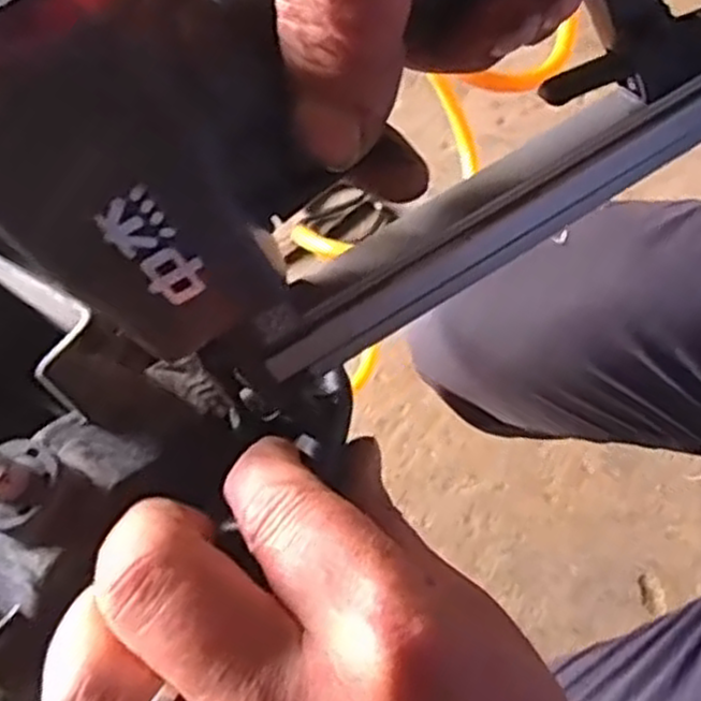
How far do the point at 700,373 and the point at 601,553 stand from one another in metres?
0.32

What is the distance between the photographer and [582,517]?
2.460ft

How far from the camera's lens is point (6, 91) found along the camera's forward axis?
150 mm

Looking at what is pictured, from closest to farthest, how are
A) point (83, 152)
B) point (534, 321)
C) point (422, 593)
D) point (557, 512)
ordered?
point (83, 152)
point (422, 593)
point (534, 321)
point (557, 512)

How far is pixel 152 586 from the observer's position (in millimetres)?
179

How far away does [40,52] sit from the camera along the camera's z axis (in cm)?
14.8

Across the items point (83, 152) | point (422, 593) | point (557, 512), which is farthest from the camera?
point (557, 512)

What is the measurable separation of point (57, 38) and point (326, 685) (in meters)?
0.14

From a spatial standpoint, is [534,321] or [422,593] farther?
[534,321]

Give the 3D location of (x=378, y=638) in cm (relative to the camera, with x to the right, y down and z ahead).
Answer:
(0.7, 5.9, 17.3)

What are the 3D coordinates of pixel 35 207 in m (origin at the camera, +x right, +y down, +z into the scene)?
(-0.060, -0.029, 0.164)

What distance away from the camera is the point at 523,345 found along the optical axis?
48.2cm

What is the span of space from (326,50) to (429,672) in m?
0.13

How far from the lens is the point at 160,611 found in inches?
6.97

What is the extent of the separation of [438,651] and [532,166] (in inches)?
5.04

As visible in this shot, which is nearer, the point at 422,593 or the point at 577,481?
the point at 422,593

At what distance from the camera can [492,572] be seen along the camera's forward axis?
75.6cm

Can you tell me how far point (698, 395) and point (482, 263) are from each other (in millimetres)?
312

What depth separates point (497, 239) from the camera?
0.22m

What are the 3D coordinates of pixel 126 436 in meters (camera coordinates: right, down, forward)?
(-0.062, 0.023, 0.244)

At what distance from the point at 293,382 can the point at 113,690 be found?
0.09 m

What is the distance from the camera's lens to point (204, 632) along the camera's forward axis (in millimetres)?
176

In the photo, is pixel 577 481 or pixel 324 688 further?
pixel 577 481
